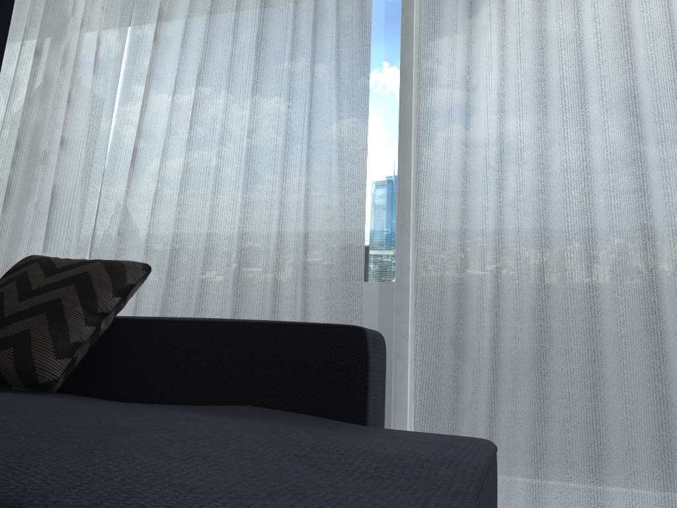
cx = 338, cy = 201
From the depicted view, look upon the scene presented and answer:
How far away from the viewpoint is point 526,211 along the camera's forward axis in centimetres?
182

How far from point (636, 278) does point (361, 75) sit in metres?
1.14

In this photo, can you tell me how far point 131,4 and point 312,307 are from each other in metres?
1.63

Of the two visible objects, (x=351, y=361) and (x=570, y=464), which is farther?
(x=570, y=464)

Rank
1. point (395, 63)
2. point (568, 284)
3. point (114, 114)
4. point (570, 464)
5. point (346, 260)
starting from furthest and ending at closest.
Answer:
1. point (114, 114)
2. point (395, 63)
3. point (346, 260)
4. point (568, 284)
5. point (570, 464)

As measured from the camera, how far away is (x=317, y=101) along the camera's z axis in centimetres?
215

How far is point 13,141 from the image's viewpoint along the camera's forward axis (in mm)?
2618

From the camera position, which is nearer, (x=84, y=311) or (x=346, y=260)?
(x=84, y=311)

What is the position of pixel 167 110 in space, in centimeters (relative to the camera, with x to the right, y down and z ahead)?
(-71, -38, 243)

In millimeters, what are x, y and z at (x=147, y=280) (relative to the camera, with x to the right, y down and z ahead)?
(-714, 293, 2186)

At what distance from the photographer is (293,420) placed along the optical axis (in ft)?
3.29

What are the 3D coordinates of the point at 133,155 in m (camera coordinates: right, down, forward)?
(-0.81, -0.18, 2.29)

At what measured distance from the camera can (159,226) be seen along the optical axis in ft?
7.37

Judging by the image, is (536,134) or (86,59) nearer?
(536,134)

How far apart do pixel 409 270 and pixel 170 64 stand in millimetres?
1341

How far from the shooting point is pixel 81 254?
2.30 meters

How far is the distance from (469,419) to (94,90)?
1.98m

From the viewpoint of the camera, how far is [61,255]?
2.34 meters

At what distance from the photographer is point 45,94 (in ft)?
8.60

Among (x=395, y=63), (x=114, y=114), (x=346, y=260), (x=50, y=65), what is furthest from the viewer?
(x=50, y=65)

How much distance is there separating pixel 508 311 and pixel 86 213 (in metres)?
1.66

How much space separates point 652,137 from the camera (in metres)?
1.77

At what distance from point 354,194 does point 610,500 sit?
1.16 metres
